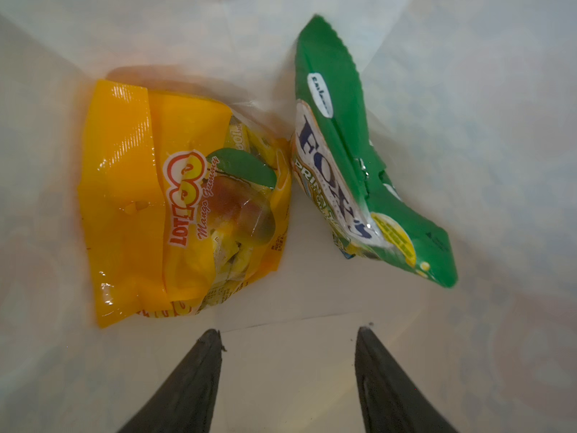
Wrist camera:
pixel x=208, y=108 distance from lens: 13 cm.
pixel x=139, y=135 to pixel x=208, y=108 dist: 4 cm.
foreground pick, pixel x=103, y=132 vs pixel x=198, y=188: Pixel x=103, y=132.
